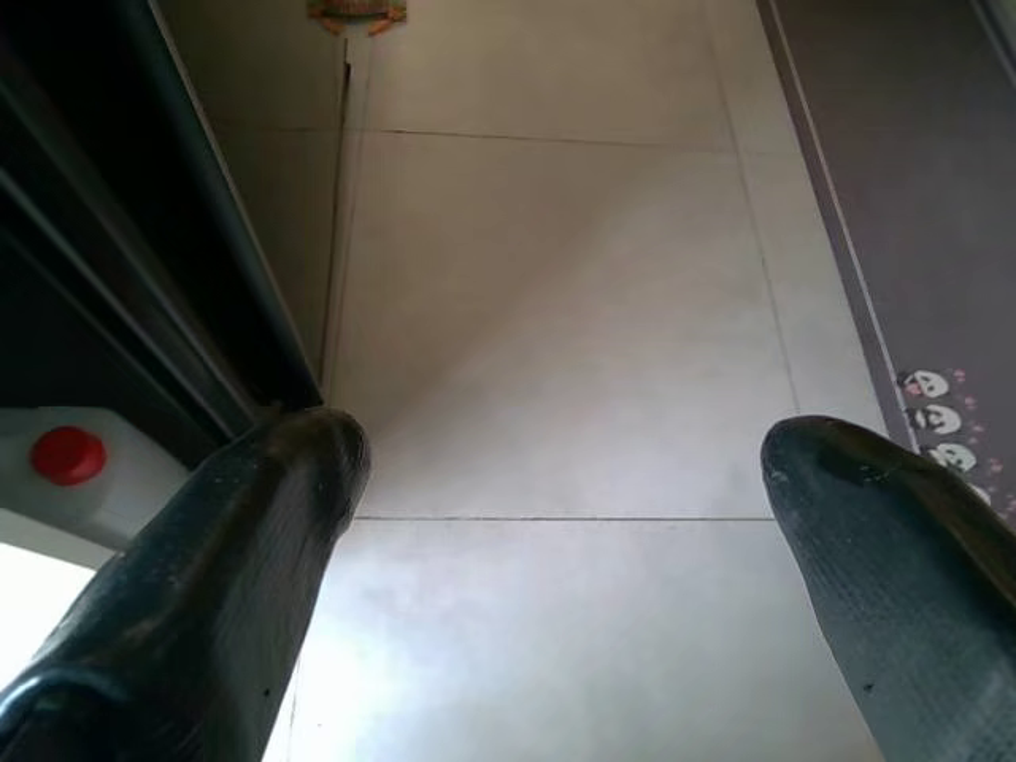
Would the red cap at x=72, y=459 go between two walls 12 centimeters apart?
yep
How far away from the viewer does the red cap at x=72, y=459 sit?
Looking through the camera, the red cap at x=72, y=459 is about 44.0 centimeters away.
